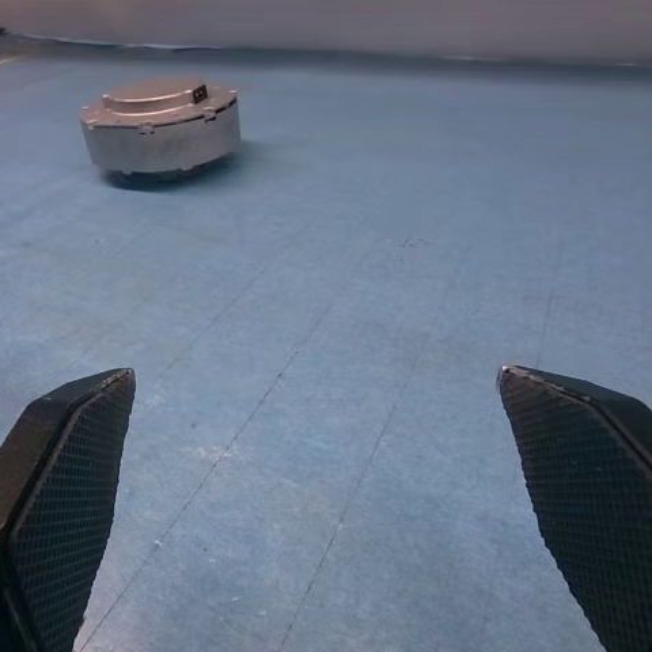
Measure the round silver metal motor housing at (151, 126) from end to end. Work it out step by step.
True size ~ 9.8 cm
Opposite edges: (83, 132), (238, 120)
Size in pixels = sqrt((238 - 83)**2 + (132 - 120)**2) = 155 px
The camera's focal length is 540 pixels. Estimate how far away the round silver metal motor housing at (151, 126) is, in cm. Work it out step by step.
Distance = focal length * true size / size in pixels = 540 * 9.8 / 155 = 34.1 cm
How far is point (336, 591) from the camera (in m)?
0.136
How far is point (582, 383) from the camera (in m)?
0.085
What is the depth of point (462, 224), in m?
0.285
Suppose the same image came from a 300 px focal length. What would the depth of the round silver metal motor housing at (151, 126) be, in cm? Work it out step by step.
Distance = focal length * true size / size in pixels = 300 * 9.8 / 155 = 19.0 cm
